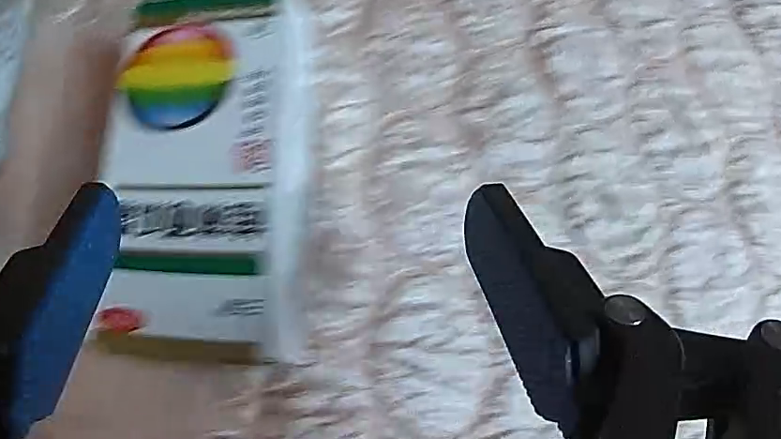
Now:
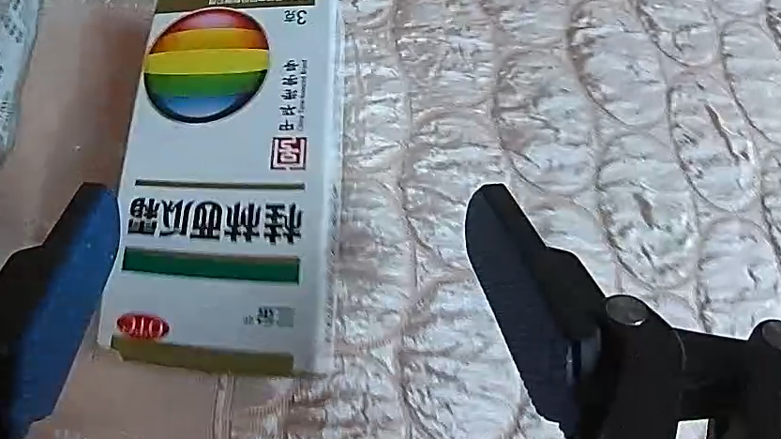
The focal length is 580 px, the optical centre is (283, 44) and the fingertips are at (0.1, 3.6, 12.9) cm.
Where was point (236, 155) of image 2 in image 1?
[208, 159]
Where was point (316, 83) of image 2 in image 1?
[282, 90]
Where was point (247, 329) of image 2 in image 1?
[219, 321]
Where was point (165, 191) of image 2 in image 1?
[143, 195]
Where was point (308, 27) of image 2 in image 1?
[275, 38]
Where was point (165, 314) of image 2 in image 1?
[143, 308]
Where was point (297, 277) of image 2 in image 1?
[267, 271]
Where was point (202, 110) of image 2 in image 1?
[175, 118]
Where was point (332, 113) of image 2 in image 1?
[299, 118]
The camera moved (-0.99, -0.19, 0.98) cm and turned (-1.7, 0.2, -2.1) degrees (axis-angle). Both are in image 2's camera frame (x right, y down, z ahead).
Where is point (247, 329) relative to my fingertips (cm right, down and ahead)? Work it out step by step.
Match in image 1: (219, 321)
Lens distortion: too large to triangulate
Depth: about 11.3 cm
Right of the camera: about -0.8 cm
Down from the camera: about 6.1 cm
Offset = (right, down, depth) - fingertips = (-0.8, 6.1, 11.3) - (0.1, 3.6, 12.9) = (-0.9, 2.5, -1.6) cm
If I closed now, would that point be between the fingertips? no
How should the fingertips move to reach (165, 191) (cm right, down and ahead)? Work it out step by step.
Match in image 1: (143, 195)
Lens distortion: too large to triangulate
Depth: about 13.1 cm
Right of the camera: about -2.8 cm
Down from the camera: about 3.5 cm
Offset = (right, down, depth) - fingertips = (-2.8, 3.5, 13.1) - (0.1, 3.6, 12.9) = (-2.9, -0.1, 0.2) cm
If I closed now, would that point be between the fingertips? maybe
